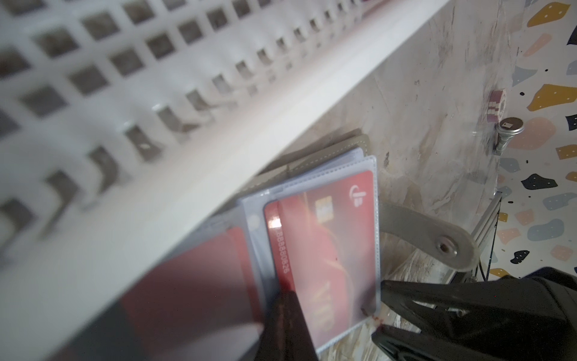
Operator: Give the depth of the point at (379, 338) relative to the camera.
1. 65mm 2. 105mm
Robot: 2
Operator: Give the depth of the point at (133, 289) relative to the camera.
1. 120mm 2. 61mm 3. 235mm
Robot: 2
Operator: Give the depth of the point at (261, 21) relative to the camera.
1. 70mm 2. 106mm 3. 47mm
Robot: 1
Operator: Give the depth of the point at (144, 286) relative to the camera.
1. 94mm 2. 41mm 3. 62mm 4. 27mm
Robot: 3
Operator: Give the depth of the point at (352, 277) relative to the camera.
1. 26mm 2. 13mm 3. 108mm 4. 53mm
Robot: 3
